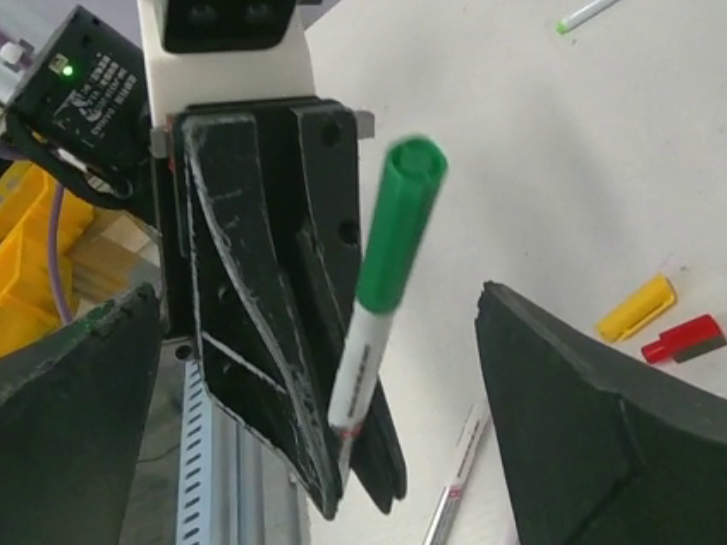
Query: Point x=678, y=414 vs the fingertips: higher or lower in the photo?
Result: Lower
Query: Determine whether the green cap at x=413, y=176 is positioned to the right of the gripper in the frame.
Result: Yes
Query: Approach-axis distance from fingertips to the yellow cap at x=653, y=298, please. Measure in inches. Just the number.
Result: 3.6
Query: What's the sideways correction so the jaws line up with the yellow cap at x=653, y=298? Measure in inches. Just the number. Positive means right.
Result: 6.2
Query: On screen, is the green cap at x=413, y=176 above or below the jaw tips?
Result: Above
